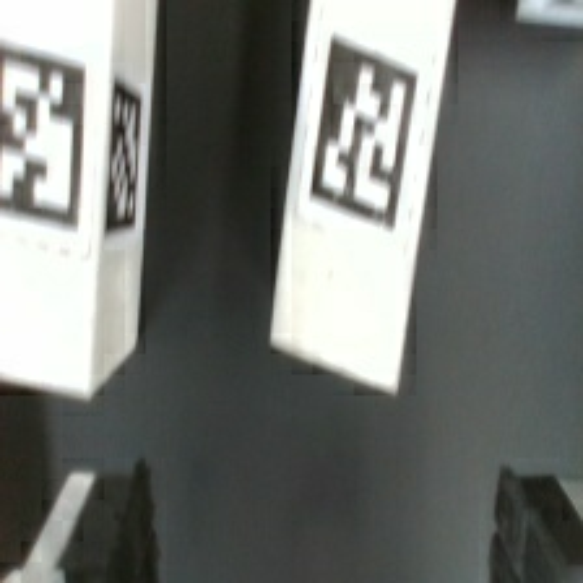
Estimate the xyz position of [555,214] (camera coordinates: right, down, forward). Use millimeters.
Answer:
(78, -12, 124)

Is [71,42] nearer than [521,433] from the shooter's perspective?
Yes

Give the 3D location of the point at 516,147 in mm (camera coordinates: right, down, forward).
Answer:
(65, -23, 122)

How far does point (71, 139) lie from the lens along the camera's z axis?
90 millimetres

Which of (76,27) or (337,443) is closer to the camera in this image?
(76,27)

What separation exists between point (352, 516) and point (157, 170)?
0.277ft

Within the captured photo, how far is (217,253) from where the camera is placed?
0.12 m

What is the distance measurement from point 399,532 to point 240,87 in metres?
0.09

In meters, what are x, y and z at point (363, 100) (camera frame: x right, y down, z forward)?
(0.015, -0.023, 0.090)

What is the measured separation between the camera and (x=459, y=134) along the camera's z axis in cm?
12.1

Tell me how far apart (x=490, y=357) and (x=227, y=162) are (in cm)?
8.7

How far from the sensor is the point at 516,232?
124 millimetres

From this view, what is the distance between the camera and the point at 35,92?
0.290ft

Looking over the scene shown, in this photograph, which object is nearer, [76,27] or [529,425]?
[76,27]

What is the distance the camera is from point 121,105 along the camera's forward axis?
0.320 ft

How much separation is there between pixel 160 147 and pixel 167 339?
3.2cm

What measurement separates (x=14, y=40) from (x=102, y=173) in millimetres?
23

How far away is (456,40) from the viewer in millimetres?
118

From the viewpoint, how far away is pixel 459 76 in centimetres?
11.9

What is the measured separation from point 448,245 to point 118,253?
93mm

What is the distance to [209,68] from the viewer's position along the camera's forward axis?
0.384 ft
